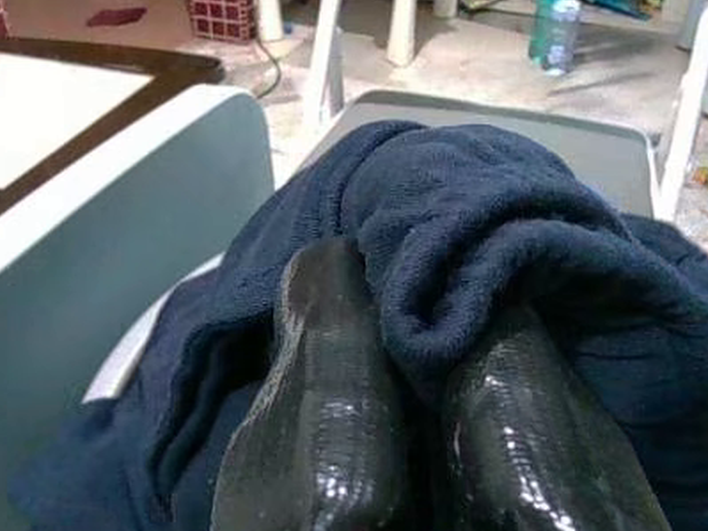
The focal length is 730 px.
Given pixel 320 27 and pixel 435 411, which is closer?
pixel 435 411

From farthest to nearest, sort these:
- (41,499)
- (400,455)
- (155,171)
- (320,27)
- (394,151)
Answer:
1. (320,27)
2. (155,171)
3. (41,499)
4. (394,151)
5. (400,455)

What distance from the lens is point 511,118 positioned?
0.898m

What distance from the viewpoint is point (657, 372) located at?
0.266 ft

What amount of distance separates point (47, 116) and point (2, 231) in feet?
1.992

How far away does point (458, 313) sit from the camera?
66 mm

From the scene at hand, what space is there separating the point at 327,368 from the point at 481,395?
0.55 inches

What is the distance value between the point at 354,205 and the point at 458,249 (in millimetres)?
35

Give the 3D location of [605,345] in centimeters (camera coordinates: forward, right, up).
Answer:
(8.1, 2.8, -0.9)

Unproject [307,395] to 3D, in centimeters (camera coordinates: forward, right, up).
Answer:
(6.3, -0.4, -1.1)

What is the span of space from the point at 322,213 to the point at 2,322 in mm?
234

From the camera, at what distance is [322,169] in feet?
0.403

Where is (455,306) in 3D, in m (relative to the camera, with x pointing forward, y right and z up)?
(0.067, 0.009, -0.004)

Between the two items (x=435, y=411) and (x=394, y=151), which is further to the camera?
(x=394, y=151)

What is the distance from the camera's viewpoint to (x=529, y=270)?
0.071m

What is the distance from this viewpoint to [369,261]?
0.256 feet

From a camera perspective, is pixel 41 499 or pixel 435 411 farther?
pixel 41 499

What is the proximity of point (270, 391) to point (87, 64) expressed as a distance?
0.993 metres

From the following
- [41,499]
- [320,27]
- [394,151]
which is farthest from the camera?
[320,27]

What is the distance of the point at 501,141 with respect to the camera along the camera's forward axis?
106 mm

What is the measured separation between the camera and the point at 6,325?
0.299 m

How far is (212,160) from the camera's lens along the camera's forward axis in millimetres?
418
